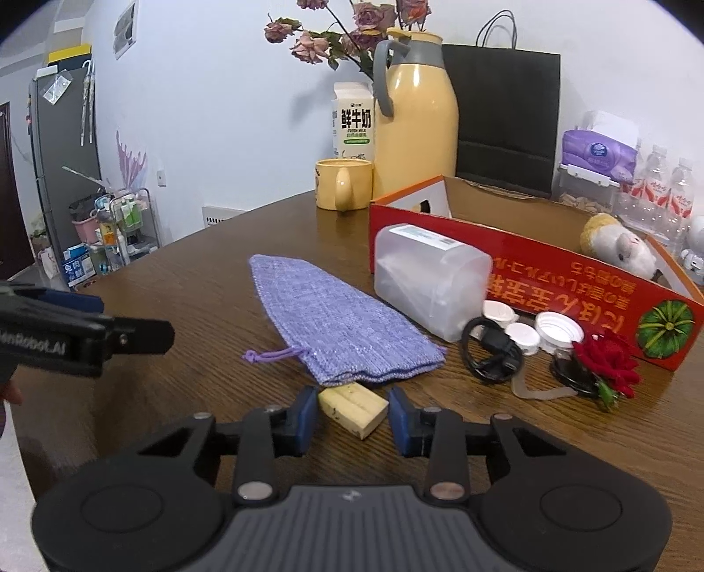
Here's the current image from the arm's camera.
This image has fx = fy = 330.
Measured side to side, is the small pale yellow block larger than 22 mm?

Yes

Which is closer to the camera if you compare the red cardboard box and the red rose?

The red rose

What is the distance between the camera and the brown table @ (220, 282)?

313 mm

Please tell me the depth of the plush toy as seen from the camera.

247 mm

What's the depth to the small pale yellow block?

157 mm

